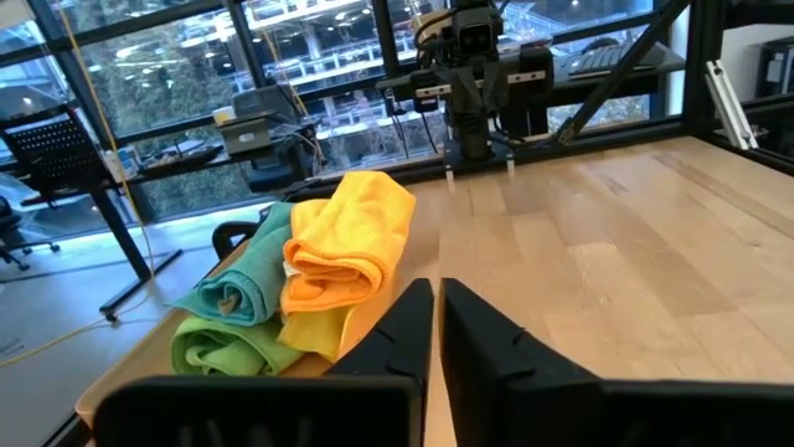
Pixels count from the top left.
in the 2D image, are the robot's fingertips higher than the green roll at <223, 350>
Yes.

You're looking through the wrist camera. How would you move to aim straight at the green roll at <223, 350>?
16.2 cm left, then 16.1 cm down.

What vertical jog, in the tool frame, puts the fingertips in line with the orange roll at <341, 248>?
6.6 cm down.

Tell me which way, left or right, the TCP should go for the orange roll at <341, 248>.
Left.

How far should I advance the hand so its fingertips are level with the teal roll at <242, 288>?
Roughly 19.2 cm.

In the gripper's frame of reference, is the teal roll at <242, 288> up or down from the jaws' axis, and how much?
10.2 cm down.

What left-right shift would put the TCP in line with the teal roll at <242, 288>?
13.9 cm left.

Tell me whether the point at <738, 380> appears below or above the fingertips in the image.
Below.

